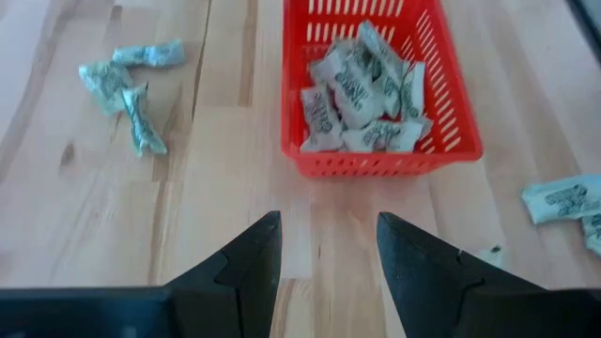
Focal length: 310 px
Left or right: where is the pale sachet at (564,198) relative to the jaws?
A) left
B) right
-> B
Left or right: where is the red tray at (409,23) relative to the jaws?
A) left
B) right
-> B
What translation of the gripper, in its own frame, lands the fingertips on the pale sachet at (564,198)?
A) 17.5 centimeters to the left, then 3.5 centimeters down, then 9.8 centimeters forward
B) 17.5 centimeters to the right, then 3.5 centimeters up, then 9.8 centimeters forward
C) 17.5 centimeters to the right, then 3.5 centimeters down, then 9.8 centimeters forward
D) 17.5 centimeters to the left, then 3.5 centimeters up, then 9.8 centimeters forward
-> C
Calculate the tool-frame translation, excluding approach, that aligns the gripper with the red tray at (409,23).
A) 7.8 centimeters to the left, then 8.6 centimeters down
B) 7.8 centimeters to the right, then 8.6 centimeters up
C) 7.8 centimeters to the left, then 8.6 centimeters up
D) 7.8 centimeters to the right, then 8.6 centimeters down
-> B
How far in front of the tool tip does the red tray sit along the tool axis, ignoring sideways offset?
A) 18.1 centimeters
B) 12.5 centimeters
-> A
